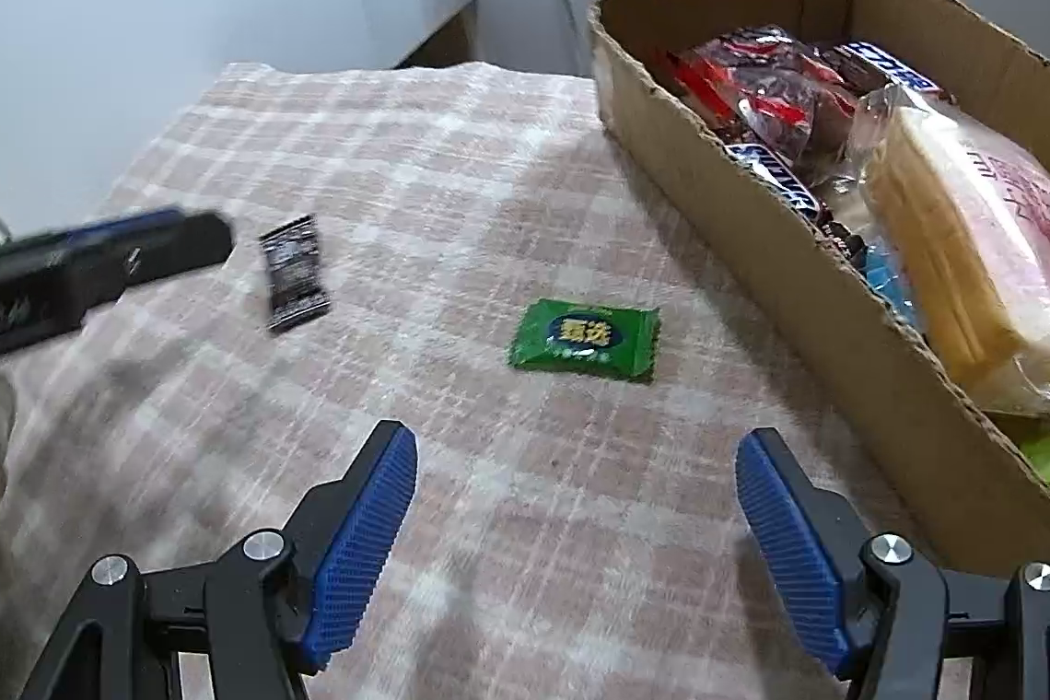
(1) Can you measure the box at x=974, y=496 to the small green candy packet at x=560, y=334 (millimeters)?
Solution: 129
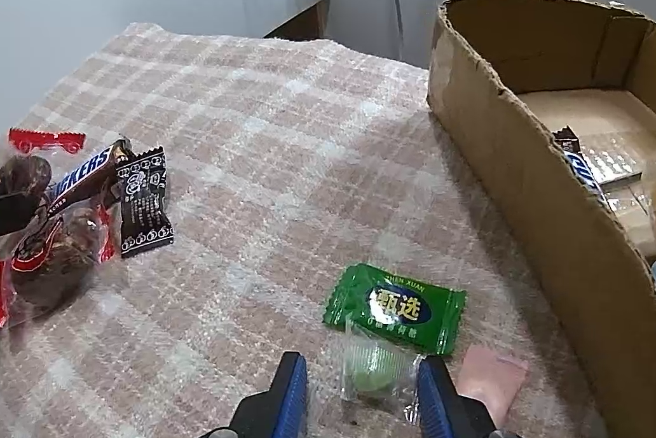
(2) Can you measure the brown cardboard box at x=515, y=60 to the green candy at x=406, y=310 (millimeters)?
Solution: 150
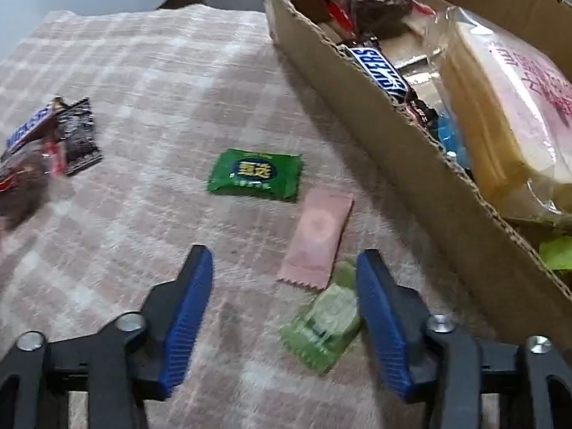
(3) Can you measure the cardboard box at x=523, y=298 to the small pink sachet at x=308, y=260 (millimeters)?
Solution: 89
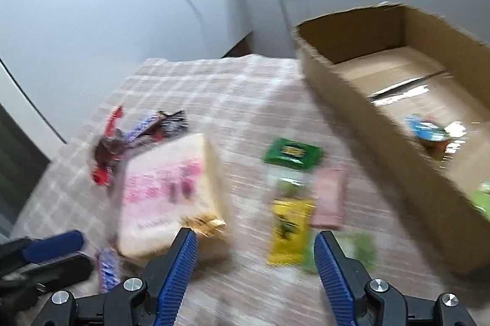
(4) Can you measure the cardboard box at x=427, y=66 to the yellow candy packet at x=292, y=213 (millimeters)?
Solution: 234
